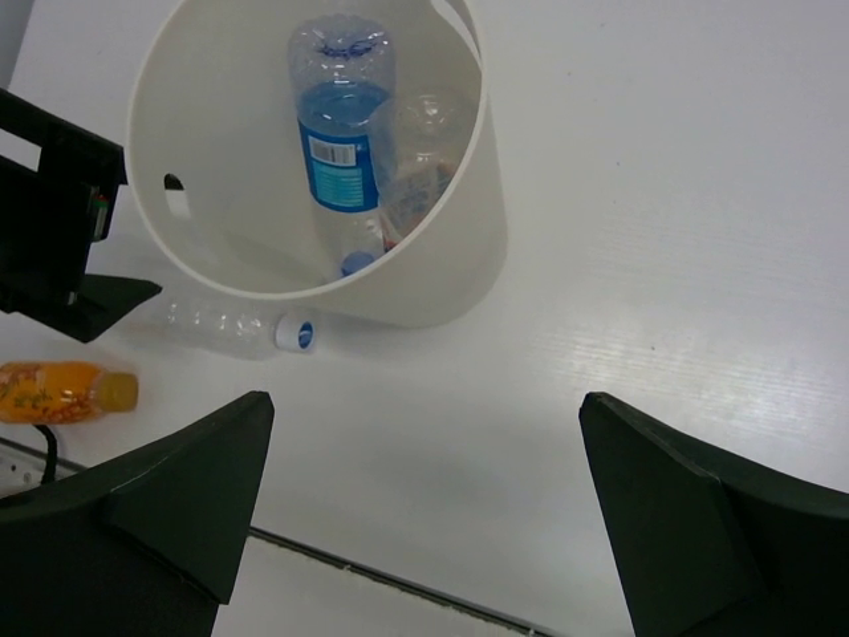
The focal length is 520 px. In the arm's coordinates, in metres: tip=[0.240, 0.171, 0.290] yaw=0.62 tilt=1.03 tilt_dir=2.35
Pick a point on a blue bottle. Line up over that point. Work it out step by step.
Blue bottle: at (338, 133)
Where the gripper would land: (521, 403)
Error right in the picture ≈ -0.089 m
Error up in the picture ≈ 0.164 m
Picture right, in the arm's axes = (cos(yaw), sin(yaw)) = (cos(0.62), sin(0.62)) = (0.814, 0.581)
Picture up, in the arm's axes = (-sin(yaw), cos(yaw)) = (-0.581, 0.814)
Move = error right × picture right + error up × picture up = -0.089 × (0.814, 0.581) + 0.164 × (-0.581, 0.814) = (-0.168, 0.082) m
New position = tip + move = (0.240, 0.171) + (-0.168, 0.082) = (0.072, 0.253) m
Distance to move = √((-0.168)² + 0.082²) = 0.187 m
Already lined up (within 0.02 m)? 0.187 ≥ 0.02, so no
